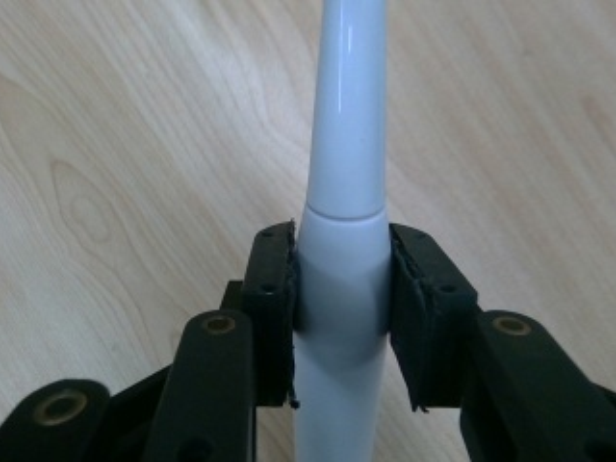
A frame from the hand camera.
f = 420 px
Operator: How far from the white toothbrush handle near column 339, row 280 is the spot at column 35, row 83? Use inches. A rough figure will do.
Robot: 8 inches
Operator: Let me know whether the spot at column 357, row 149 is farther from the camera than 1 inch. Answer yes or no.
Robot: yes
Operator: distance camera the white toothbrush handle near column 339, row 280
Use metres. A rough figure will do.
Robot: 0.09 metres
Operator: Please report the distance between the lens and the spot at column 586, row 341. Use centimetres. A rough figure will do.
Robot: 19 centimetres
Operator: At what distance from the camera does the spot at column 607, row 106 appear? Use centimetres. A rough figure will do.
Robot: 20 centimetres
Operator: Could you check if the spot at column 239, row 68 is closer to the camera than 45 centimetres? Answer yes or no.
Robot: yes
